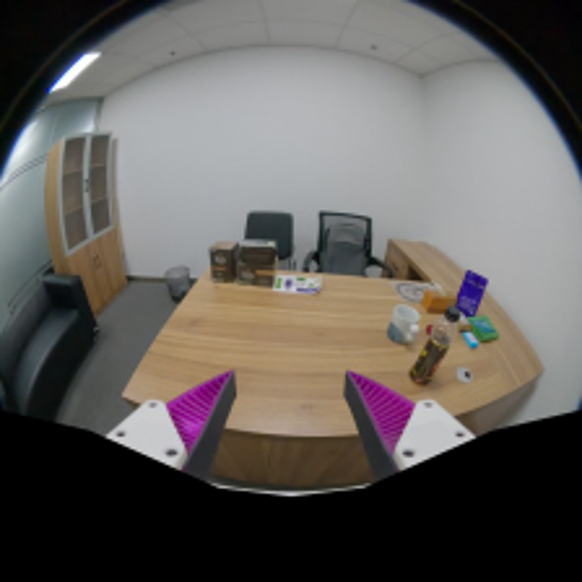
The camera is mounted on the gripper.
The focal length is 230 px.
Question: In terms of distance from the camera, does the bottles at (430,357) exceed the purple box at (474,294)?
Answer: nope

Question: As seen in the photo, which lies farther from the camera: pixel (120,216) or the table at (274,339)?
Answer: pixel (120,216)

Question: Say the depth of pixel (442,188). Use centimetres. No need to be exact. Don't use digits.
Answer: one hundred forty-five centimetres

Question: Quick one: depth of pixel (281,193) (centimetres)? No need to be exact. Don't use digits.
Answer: one hundred eighty-three centimetres

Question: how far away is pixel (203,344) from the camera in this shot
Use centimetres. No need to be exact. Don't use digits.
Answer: sixty centimetres

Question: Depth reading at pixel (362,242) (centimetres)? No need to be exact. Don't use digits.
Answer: one hundred fifty-five centimetres

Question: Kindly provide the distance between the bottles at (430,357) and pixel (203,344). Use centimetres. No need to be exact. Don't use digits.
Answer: sixty centimetres

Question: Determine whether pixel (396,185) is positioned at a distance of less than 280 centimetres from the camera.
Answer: yep

